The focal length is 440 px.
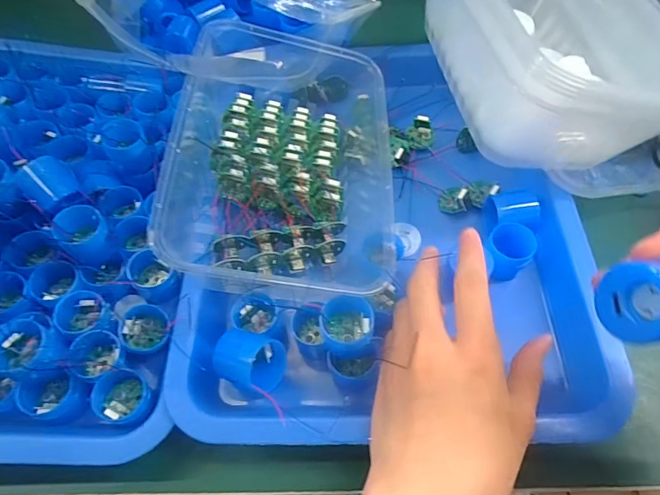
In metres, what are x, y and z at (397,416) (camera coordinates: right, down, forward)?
(0.032, 0.081, 0.211)

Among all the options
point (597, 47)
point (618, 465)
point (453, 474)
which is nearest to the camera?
point (453, 474)

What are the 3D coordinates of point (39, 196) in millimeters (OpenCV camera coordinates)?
(-190, -34, 289)

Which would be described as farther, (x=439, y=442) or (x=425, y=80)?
(x=425, y=80)

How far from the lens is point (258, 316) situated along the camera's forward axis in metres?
0.29

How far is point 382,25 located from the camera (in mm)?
528

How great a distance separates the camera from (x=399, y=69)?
403 mm

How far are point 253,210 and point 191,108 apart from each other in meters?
0.10

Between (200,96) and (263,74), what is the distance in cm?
6.1

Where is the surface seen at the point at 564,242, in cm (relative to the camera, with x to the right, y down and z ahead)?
(15.3, -0.3, 28.9)

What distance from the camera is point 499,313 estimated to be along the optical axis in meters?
0.30

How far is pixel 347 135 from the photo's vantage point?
368mm

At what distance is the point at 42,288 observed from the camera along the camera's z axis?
29.2 centimetres

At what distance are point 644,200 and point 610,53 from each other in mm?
114

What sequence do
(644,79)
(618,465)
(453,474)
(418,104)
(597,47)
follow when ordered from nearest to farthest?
(453,474) < (618,465) < (644,79) < (597,47) < (418,104)

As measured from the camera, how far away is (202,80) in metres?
0.35

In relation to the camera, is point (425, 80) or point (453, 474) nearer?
point (453, 474)

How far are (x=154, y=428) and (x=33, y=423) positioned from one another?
0.242 ft

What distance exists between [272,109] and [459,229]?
0.573ft

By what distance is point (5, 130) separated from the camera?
13.15 inches

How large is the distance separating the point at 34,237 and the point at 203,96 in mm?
159

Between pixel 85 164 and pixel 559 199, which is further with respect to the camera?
pixel 85 164

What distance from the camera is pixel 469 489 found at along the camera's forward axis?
0.19m
